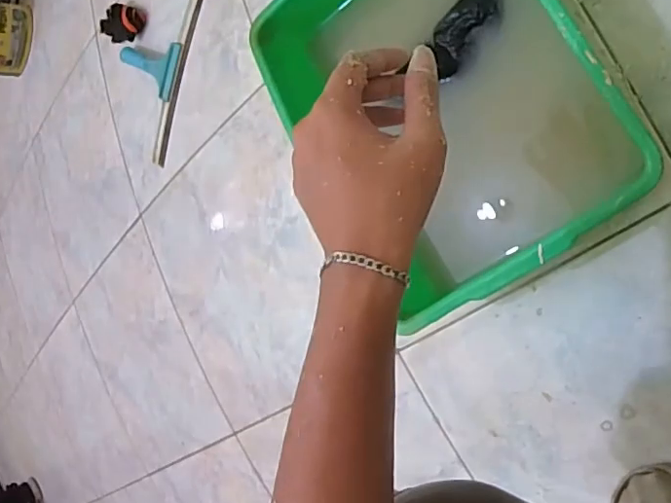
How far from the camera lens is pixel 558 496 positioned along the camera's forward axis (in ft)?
2.07

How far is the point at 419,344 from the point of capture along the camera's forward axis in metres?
0.71

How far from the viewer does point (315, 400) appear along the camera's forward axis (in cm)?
31.6

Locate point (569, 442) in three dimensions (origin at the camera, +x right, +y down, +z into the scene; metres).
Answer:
(0.245, 0.218, 0.610)

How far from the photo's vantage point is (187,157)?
3.012ft

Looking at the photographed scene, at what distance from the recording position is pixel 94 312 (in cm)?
120.9

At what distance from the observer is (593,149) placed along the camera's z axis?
696 millimetres

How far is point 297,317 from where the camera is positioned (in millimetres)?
845

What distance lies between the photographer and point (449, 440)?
0.71 m

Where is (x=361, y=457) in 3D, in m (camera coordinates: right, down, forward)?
(0.007, 0.106, 0.303)

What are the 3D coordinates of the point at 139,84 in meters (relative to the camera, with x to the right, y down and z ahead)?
(-0.350, -0.258, 0.954)

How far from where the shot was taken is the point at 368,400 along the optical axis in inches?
12.26
